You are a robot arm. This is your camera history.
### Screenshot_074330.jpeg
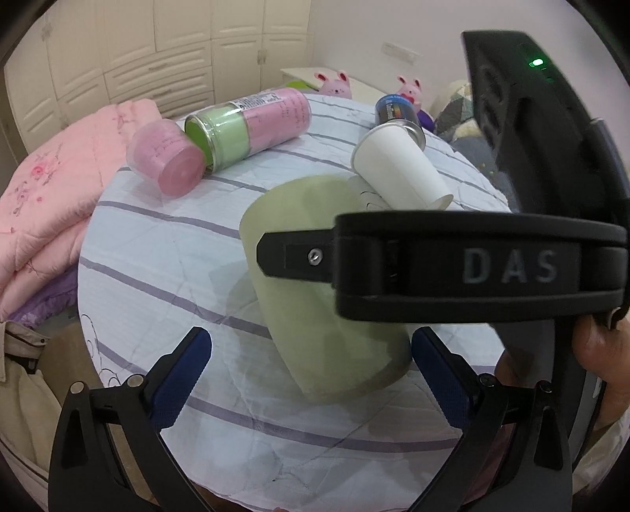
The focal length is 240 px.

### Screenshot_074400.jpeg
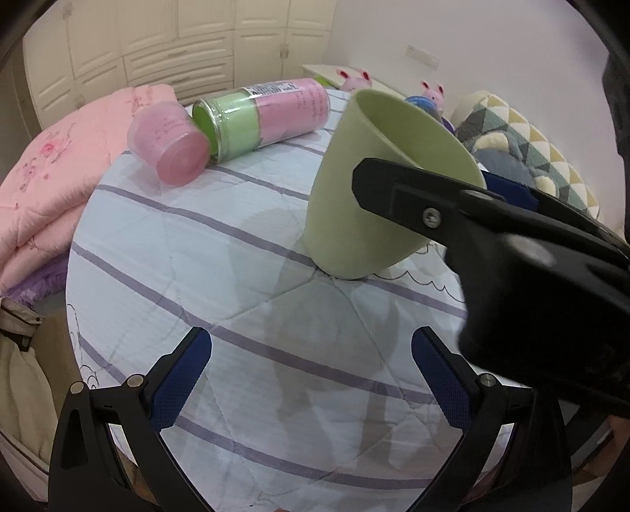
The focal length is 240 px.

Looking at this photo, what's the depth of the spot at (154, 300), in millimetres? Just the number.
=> 133
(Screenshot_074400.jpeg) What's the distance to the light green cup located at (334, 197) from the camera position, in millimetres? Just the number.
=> 108
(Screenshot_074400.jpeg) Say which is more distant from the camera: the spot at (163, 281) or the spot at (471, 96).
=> spot at (471, 96)
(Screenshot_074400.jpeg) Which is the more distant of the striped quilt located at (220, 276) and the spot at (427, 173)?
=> striped quilt located at (220, 276)
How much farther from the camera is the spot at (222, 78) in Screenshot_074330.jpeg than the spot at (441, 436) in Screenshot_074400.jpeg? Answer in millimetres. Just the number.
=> 1267
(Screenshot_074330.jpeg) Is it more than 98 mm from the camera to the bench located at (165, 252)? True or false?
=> true
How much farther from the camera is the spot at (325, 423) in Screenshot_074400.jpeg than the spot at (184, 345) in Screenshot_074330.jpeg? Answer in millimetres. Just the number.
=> 23
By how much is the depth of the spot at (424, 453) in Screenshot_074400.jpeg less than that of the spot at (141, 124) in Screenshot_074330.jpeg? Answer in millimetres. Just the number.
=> 620
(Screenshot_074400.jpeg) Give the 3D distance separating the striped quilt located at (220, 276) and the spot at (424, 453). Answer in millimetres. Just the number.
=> 175
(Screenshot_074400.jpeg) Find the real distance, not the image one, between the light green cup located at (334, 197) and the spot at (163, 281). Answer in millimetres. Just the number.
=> 122
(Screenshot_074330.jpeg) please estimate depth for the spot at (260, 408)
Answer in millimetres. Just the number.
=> 122
